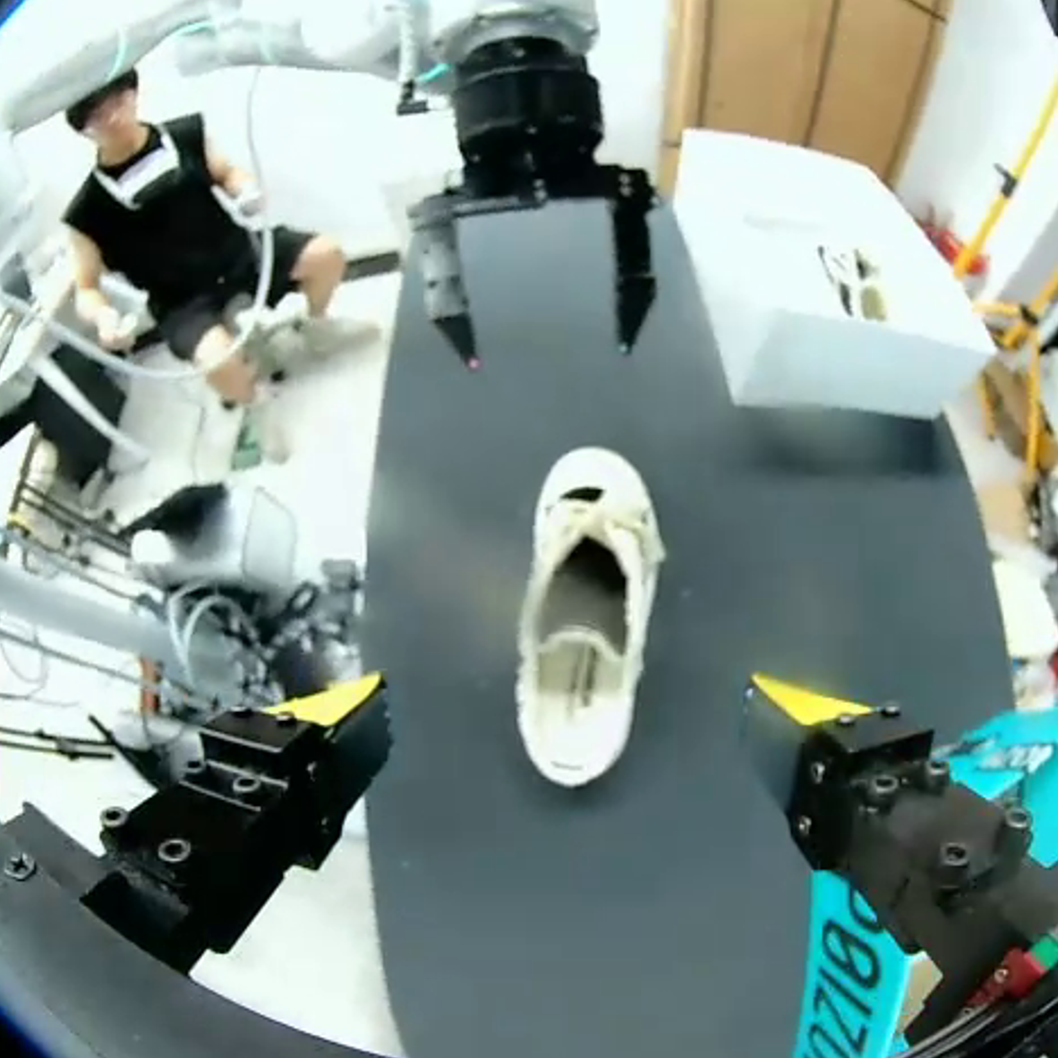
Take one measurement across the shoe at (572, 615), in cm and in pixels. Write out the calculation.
Actual span ~ 8.1 cm
Edge pixels: (522, 608), (646, 627)
Apparent span = sqrt((646 - 522)**2 + (627 - 608)**2) = 125 px
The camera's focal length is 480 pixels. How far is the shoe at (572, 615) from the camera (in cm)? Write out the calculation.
Distance = focal length * actual span / apparent span = 480 * 8.1 / 125 = 31.1 cm
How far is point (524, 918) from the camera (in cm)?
29.3
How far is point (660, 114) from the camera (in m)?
1.019
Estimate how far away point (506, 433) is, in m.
0.458
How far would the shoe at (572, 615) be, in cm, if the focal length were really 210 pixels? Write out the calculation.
Distance = focal length * actual span / apparent span = 210 * 8.1 / 125 = 13.6 cm
